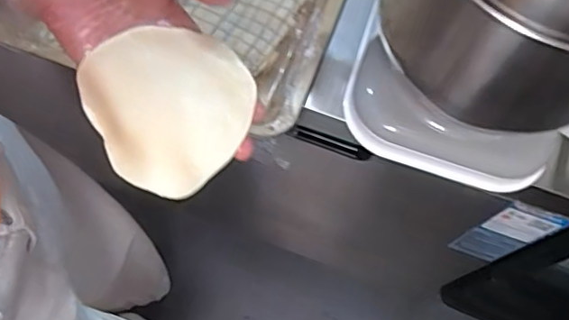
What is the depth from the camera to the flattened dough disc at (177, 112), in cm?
33.9
